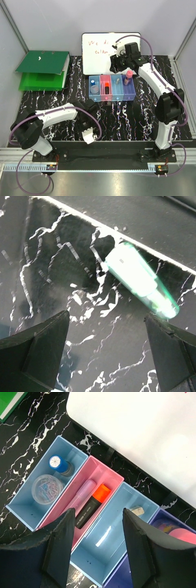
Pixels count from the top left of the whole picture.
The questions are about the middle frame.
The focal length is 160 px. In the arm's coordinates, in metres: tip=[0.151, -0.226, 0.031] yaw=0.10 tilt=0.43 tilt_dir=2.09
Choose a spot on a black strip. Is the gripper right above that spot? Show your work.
Black strip: at (174, 224)
Spot straight below the gripper: (111, 304)
Offset right in the image: about 0.051 m
Offset up in the image: about 0.078 m
Image right, in the arm's axes = (cos(yaw), sin(yaw)) = (cos(0.10), sin(0.10)) = (0.995, 0.100)
Image up, in the arm's axes = (-sin(yaw), cos(yaw)) = (-0.100, 0.995)
Move = offset right * image right + offset up * image up = 0.051 * (0.995, 0.100) + 0.078 * (-0.100, 0.995) = (0.043, 0.083) m
New position = tip + move = (0.151, -0.226) + (0.043, 0.083) = (0.194, -0.143) m
Length of the move = sqrt(0.043^2 + 0.083^2) = 0.093 m
Lined up (within 0.02 m)? 0.093 >= 0.02, so no
